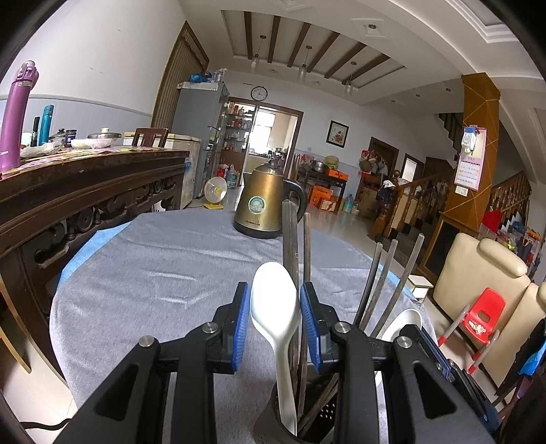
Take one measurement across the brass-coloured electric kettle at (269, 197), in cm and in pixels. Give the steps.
True size ≈ 23.0 cm
Endpoints: (233, 224), (293, 181)
Apparent size = sqrt((293 - 233)^2 + (224 - 181)^2) = 74 px
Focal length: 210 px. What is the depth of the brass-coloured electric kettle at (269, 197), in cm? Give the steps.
Distance = focal length * true size / apparent size = 210 * 23.0 / 74 = 65.3 cm
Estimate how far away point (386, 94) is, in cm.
297.1
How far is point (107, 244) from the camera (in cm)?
37.2
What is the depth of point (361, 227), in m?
3.685
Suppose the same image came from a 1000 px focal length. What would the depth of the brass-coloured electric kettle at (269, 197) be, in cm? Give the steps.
Distance = focal length * true size / apparent size = 1000 * 23.0 / 74 = 310.8 cm
